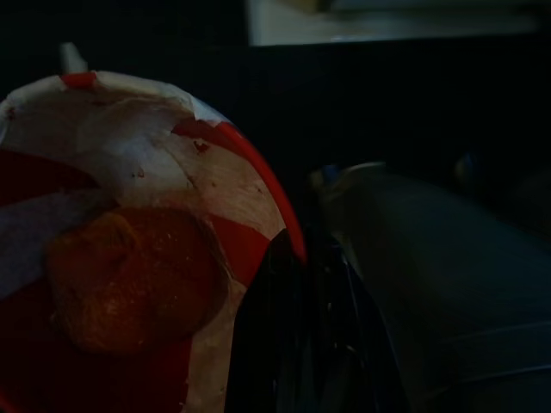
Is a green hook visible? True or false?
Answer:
False.
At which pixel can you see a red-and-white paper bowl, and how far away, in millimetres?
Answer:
column 130, row 197, 146 millimetres
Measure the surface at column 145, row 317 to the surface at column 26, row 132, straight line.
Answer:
Approx. 73 millimetres.
